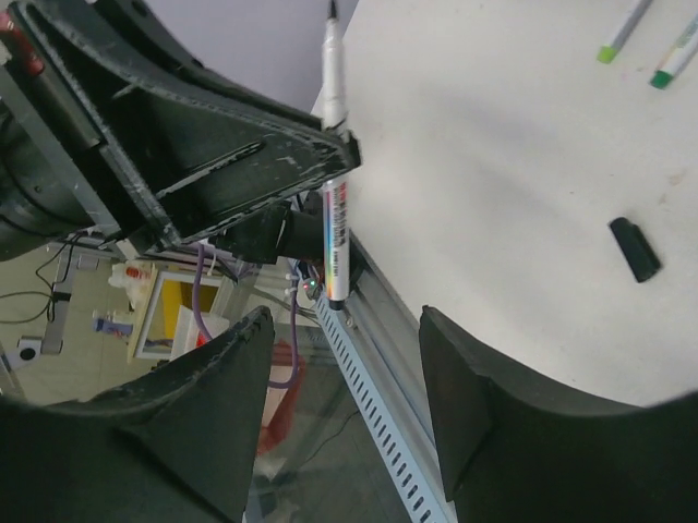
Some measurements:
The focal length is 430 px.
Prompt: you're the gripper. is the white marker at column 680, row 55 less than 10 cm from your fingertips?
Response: no

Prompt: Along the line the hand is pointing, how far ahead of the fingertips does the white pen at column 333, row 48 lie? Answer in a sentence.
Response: Depth-wise, along the approach, the white pen at column 333, row 48 lies in front of the fingers by 8.8 cm.

